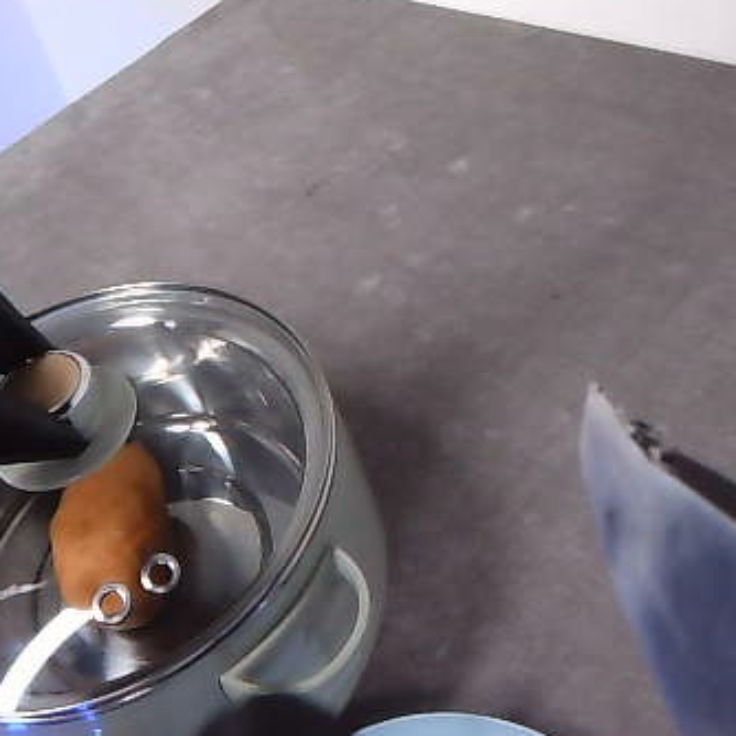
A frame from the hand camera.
Seen from the camera, does reaching the potato at (104,525) from its left put the hand between the lid at (232,424) and the potato at (104,525)?
no
If the robot turned its wrist camera as little as possible so that the potato at (104,525) ended up dead centre, would it turn left or right?
left
